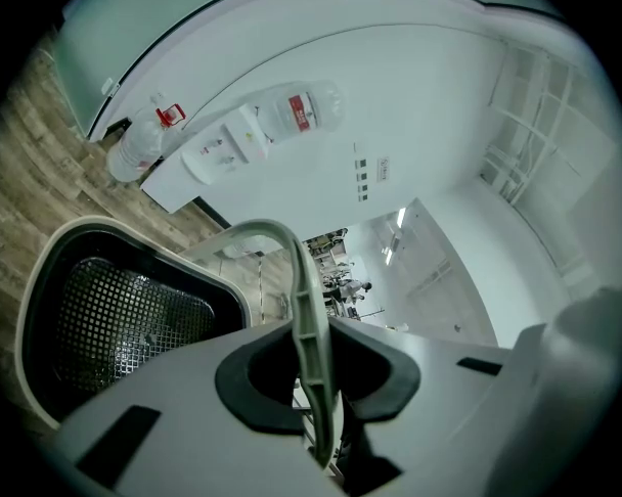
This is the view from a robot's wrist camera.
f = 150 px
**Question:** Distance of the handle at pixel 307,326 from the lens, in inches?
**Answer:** 3.5 in

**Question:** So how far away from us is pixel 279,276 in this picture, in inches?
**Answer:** 90.3 in

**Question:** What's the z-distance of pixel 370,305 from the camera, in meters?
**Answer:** 4.387 m

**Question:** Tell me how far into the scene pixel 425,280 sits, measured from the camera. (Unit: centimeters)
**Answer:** 359.6 cm

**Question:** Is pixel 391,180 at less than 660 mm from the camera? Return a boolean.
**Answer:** false

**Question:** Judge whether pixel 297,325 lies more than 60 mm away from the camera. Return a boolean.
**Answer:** true

